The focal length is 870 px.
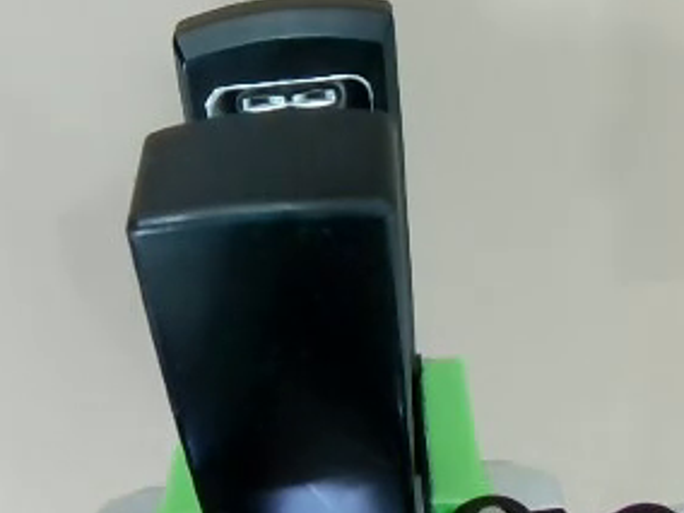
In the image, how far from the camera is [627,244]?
265 millimetres

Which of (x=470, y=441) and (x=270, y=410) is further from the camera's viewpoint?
(x=470, y=441)

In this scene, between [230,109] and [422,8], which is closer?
[230,109]

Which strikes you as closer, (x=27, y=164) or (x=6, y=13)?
(x=6, y=13)

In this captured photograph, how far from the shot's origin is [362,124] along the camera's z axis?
9.3 cm

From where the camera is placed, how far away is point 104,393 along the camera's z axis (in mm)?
295

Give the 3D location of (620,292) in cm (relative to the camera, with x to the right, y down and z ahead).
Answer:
(9.0, 1.3, 27.4)

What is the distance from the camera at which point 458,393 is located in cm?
13.7

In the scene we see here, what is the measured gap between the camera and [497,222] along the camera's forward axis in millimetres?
261

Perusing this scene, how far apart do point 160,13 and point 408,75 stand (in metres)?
0.071

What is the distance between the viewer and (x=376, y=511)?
10.8 centimetres

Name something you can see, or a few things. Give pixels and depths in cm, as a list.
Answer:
- black stapler (287, 340): 9.3 cm

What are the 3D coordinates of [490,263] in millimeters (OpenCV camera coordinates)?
(46, 3, 268)

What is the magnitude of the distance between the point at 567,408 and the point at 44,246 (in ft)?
0.605

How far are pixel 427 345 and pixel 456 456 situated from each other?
161mm

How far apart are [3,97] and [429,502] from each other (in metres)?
0.185

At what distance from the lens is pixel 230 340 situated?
3.64 inches

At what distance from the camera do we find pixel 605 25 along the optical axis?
0.758ft
